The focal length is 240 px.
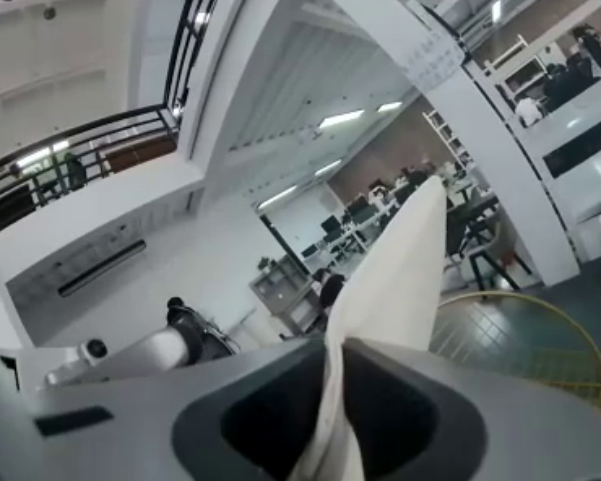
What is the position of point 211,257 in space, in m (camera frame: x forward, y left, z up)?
(3.639, 1.322, -0.264)

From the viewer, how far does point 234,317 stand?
344.9 cm

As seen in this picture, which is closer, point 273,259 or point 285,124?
point 285,124

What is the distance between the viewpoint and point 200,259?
355.2cm

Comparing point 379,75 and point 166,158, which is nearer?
point 166,158

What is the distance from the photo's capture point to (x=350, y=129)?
16.830 ft

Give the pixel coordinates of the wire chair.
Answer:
(520,350)

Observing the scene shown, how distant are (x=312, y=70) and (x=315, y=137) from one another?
47.84 inches

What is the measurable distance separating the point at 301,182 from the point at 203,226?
2496 mm

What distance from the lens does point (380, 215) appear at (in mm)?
5089

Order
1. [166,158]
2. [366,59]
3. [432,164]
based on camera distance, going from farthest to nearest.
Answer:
[432,164] → [366,59] → [166,158]

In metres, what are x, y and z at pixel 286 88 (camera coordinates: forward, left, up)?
(2.570, 0.198, 1.762)

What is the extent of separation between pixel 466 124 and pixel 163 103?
11.601 ft

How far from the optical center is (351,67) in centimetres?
293.5

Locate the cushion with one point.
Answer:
[376, 301]

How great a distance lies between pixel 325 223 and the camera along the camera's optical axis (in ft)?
18.556

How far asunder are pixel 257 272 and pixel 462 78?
3607 millimetres

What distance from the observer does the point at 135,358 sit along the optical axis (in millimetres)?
124

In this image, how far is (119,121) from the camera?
2.511 meters
